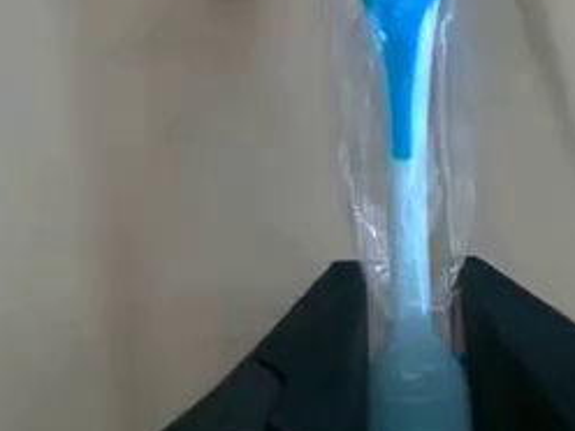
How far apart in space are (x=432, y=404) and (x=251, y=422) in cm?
3.0

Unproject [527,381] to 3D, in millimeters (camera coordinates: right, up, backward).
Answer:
(22, -15, -69)

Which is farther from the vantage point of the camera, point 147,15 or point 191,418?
point 147,15

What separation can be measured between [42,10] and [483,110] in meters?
0.09

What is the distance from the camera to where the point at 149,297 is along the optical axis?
0.419 feet

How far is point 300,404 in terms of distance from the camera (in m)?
0.07

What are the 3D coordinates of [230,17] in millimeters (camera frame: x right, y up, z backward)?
(-10, 36, -136)

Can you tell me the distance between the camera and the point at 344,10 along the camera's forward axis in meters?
0.13

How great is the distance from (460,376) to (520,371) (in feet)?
0.07

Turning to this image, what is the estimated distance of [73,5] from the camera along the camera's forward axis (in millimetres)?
142

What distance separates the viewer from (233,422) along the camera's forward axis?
0.06m

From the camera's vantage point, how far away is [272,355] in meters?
0.07

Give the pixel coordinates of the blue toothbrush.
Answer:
[404, 263]

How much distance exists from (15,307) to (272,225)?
0.05 metres

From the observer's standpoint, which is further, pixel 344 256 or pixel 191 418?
pixel 344 256

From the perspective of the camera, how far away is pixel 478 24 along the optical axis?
0.13 m

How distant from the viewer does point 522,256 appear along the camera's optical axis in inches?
4.62
